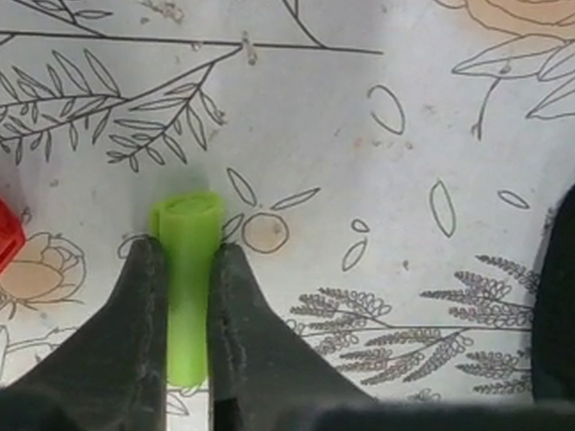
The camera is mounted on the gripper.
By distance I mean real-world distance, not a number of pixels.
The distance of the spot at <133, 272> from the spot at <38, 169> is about 1.3 inches.
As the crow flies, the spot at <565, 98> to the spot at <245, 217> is 2.5 inches.
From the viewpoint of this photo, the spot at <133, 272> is 4.9 inches away.
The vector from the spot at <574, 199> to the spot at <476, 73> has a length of 1.3 inches.
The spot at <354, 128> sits 5.7 inches from the camera.
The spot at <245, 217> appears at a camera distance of 5.9 inches.
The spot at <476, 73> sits 5.5 inches from the camera.
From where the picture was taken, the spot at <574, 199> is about 6.1 inches away.
